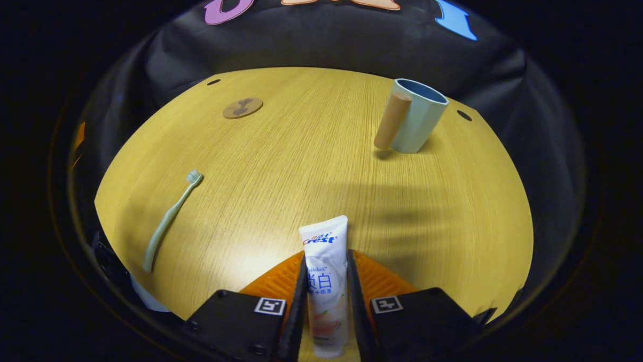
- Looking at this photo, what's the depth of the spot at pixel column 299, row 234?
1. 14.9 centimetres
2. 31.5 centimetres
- 1
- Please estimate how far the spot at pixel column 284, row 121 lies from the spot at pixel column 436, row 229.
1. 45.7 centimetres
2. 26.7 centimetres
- 2
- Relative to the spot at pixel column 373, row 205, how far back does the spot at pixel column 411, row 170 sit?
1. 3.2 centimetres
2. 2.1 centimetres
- 1
